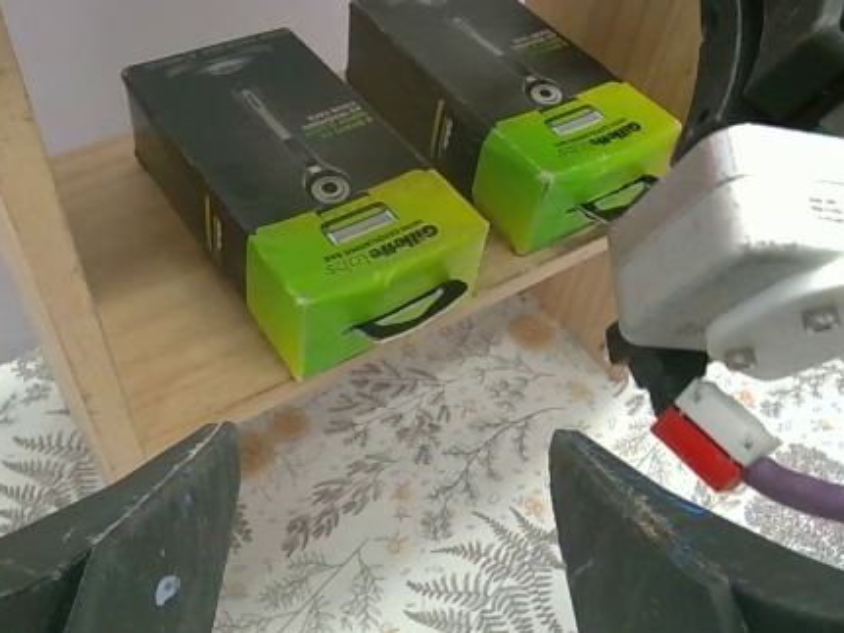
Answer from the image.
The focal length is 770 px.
Judging by eye, the green pack at <347, 245> is 32.8 cm from the camera.
Between the shelf board at <194, 363> and the green pack at <347, 245>, the distance is 8.7 cm.
The width across the green pack at <347, 245> works out to 10.6 cm.
